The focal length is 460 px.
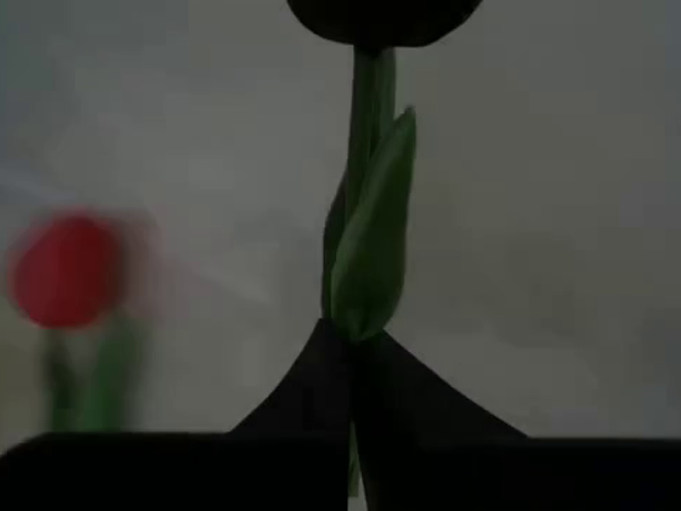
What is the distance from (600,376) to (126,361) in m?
0.180

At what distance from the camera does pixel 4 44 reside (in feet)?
0.598

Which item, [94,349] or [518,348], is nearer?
[518,348]

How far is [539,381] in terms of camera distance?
165 millimetres

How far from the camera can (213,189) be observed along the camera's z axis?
17.5 centimetres

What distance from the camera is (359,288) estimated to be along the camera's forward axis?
0.300 feet

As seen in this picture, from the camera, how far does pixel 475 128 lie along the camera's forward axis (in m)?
0.160

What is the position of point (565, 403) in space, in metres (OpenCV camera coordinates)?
(0.077, 0.051, 0.165)

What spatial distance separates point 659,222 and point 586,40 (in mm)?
63

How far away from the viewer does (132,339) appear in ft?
0.614

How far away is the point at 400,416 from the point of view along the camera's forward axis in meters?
0.064

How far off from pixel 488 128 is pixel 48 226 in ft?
0.518

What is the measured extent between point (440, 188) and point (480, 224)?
0.019m

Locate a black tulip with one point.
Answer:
[385, 17]

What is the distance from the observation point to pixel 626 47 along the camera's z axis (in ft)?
0.494

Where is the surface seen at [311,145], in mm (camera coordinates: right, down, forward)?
(-11, -40, 168)

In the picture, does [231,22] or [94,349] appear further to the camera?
[94,349]
